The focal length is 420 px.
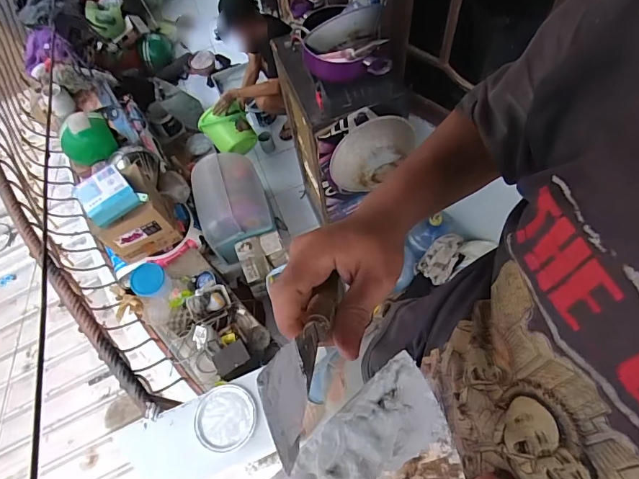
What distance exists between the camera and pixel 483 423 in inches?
10.92

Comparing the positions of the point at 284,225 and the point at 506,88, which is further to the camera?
the point at 284,225

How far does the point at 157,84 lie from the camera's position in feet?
8.584

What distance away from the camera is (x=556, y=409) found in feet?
0.808

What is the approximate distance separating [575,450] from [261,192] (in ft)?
7.232

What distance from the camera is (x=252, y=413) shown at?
119.2 cm

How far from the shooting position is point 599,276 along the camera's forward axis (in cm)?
20.1

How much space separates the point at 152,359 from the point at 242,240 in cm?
77.6

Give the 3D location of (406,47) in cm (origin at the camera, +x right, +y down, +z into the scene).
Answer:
(30.9, -68.3, 147.8)

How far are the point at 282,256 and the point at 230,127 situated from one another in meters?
0.788

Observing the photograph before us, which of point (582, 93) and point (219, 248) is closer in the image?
point (582, 93)

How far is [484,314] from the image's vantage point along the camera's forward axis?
0.307 meters

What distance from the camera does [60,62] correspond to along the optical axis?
7.511 ft

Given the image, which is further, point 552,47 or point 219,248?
point 219,248

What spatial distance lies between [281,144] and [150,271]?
1.209 meters

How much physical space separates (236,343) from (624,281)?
5.575 ft

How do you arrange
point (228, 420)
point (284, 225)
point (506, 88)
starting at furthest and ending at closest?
point (284, 225)
point (228, 420)
point (506, 88)

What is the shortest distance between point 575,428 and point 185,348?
5.837 feet

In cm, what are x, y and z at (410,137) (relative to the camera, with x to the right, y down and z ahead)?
(32.4, -36.0, 148.0)

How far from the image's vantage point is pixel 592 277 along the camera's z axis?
0.669 ft

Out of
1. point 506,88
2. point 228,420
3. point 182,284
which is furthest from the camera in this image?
point 182,284

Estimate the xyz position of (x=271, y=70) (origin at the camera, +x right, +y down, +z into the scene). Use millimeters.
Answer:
(-293, -1024, 2554)

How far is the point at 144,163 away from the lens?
6.715 ft
